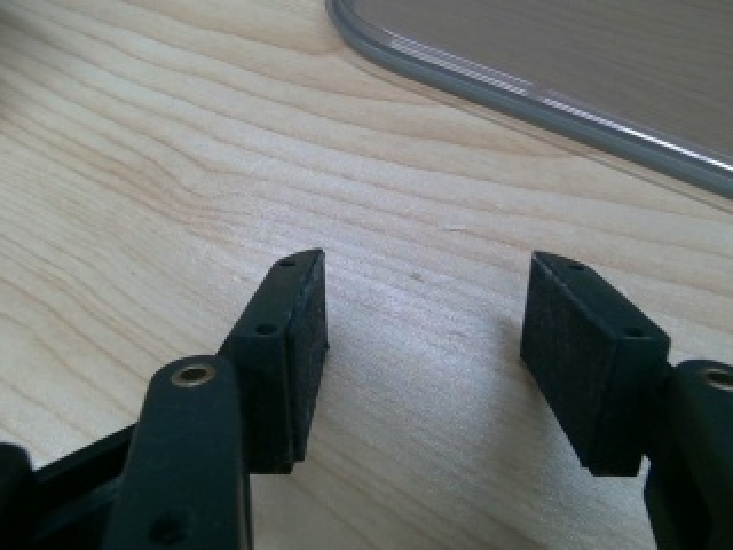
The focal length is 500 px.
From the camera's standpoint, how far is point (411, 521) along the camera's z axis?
0.300 feet

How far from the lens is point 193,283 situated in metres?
0.118

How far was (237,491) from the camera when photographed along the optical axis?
48 millimetres

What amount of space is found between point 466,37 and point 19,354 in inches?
5.84

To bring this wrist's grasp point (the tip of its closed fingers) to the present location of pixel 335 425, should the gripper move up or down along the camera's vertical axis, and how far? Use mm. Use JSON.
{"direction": "down", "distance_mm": 24}

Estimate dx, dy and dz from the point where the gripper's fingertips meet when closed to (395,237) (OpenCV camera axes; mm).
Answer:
(-6, -16, 10)

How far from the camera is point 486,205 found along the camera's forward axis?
0.414ft

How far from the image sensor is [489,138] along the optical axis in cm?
13.8

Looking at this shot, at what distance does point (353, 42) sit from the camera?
0.157m

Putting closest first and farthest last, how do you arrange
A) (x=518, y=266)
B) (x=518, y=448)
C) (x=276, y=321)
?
1. (x=276, y=321)
2. (x=518, y=448)
3. (x=518, y=266)

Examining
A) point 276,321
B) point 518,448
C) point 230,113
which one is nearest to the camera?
point 276,321

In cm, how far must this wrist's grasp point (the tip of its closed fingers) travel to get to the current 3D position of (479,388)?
2.2

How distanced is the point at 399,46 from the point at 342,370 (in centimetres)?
10.3

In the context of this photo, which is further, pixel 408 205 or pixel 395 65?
pixel 395 65

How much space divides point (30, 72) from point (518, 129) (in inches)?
5.84

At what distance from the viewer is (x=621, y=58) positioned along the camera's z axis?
15.0 centimetres

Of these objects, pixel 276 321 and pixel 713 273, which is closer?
pixel 276 321

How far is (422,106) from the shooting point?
5.68 inches

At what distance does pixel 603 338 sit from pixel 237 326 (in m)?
0.051

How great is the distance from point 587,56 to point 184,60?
125 mm

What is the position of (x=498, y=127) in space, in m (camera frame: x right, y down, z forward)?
(0.037, -0.042, 0.139)

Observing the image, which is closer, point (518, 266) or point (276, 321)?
point (276, 321)

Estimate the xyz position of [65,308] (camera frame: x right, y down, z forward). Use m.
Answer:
(-0.068, 0.008, 0.115)

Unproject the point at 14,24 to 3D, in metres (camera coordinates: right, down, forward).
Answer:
(-0.115, -0.083, 0.167)

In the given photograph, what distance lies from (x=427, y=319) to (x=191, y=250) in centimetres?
5.9

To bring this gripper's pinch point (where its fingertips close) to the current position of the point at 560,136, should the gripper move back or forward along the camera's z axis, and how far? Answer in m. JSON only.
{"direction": "forward", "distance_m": 0.025}

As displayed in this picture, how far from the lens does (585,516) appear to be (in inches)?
3.58
